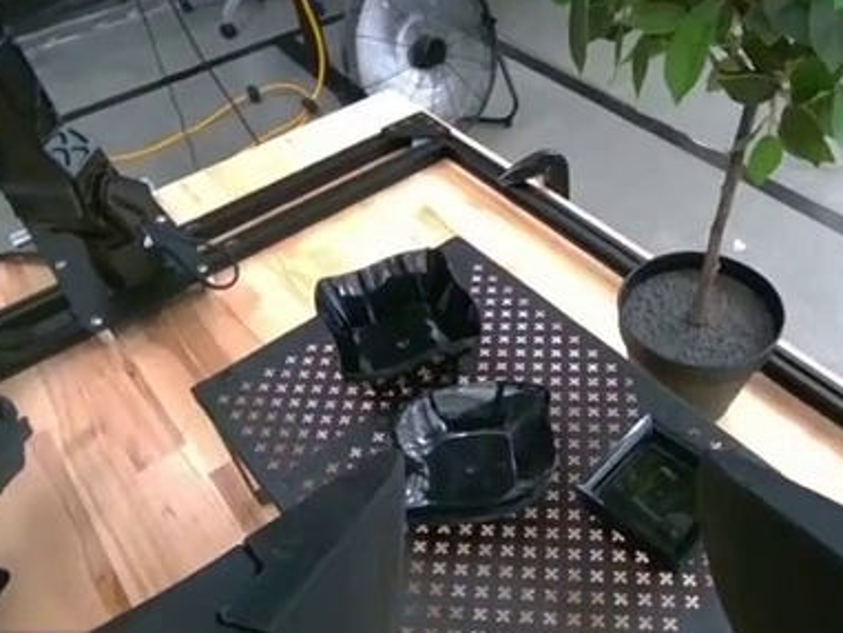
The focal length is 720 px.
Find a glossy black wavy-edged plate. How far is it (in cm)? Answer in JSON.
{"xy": [399, 313], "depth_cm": 46.8}
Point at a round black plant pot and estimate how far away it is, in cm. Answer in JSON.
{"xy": [709, 386], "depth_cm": 51.0}
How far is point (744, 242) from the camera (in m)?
1.99
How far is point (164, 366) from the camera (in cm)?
65.1
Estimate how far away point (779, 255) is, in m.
1.95
